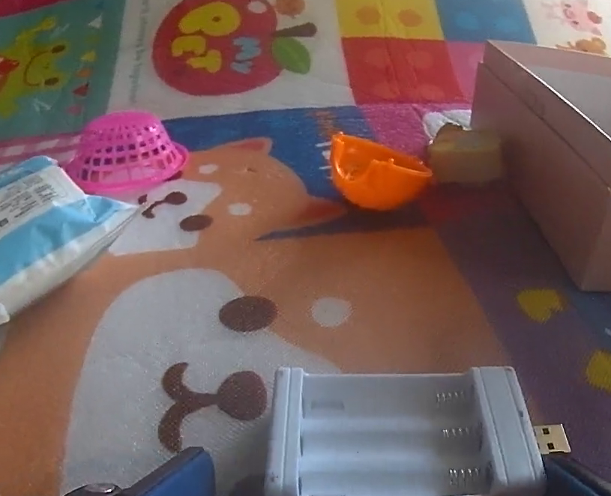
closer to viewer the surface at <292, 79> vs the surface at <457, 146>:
the surface at <457, 146>
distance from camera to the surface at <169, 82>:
44.9 cm
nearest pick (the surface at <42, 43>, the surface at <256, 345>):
the surface at <256, 345>
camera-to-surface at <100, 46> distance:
46.8 cm
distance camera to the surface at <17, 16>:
49.7 cm
